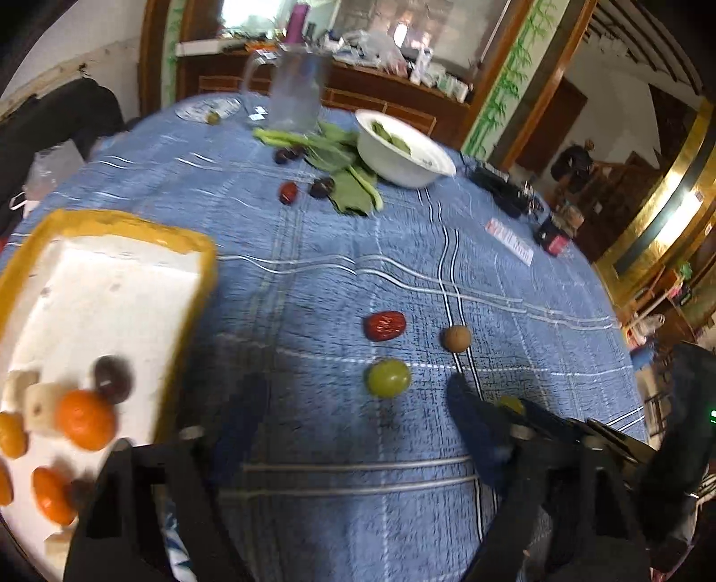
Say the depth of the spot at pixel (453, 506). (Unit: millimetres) Approx. 133 mm.
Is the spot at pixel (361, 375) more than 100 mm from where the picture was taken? Yep.
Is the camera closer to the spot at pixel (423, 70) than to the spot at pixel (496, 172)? Nope.
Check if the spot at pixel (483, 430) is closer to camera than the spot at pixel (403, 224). Yep.
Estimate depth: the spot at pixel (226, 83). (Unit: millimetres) Approx. 731 mm.
